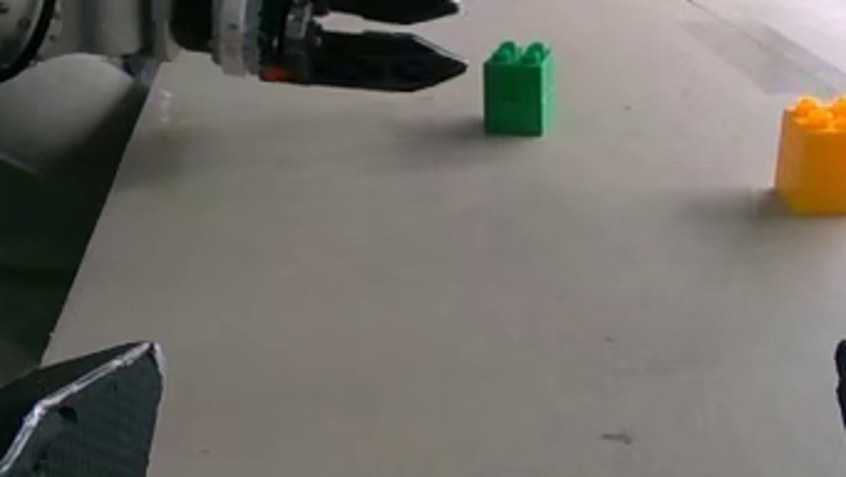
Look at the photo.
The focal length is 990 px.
* **the green cube at pixel (519, 75) physical width:** 3.4 centimeters.
* **farther from viewpoint the yellow cube at pixel (827, 160) vs the green cube at pixel (519, 75):** The green cube.
